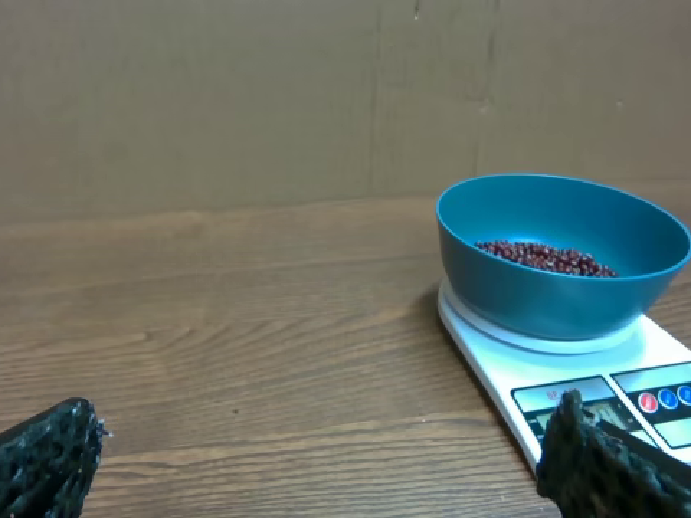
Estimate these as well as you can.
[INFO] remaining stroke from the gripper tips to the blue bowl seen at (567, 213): 12 in
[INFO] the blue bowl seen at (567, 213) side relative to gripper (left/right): Right
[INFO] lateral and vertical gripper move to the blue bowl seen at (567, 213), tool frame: 8 in right, 3 in down
